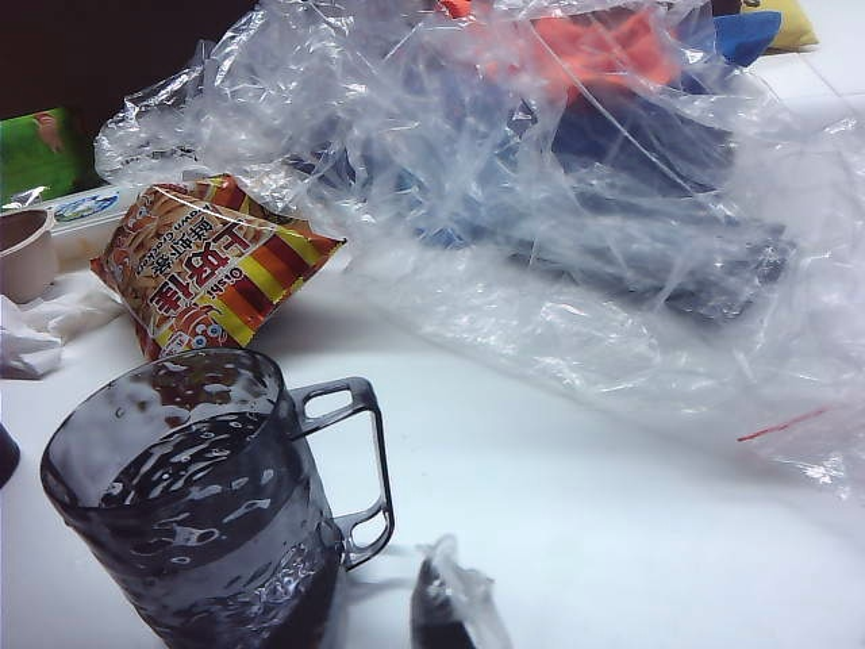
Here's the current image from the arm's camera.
The sideways correction needed to align the end effector with the packet at (x=199, y=269) is 5.9 inches to the left.
Taken left-right from the claw, the wrapping at (x=575, y=196) is located 3.2 inches to the right.
The along-axis distance from the fingertips to the wrapping at (x=575, y=196) works out to 11.2 inches.
For the fingertips to be even with the packet at (x=199, y=269), the arm must advance 11.3 inches.
